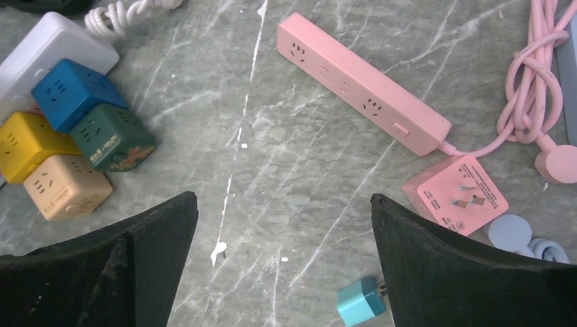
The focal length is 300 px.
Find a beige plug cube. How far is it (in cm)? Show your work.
Pixel: (69, 189)
Edges: (43, 163), (89, 212)
Span in the image = √((89 - 43)² + (212 - 163)²) = 67 px
Physical span ≈ 7.8 cm
Distance from the camera = focal length · physical span / span in the image = 300 · 7.8 / 67 = 34.9 cm
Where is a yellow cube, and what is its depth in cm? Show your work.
Pixel: (30, 142)
Edges: (17, 111), (41, 163)
Span in the image = √((41 - 17)² + (163 - 111)²) = 57 px
Physical span ≈ 6.4 cm
Distance from the camera = focal length · physical span / span in the image = 300 · 6.4 / 57 = 33.7 cm
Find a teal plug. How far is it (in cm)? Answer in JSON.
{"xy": [359, 300], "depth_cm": 29.5}
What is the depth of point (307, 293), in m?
0.345
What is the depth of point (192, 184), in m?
0.366
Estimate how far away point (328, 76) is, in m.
0.312
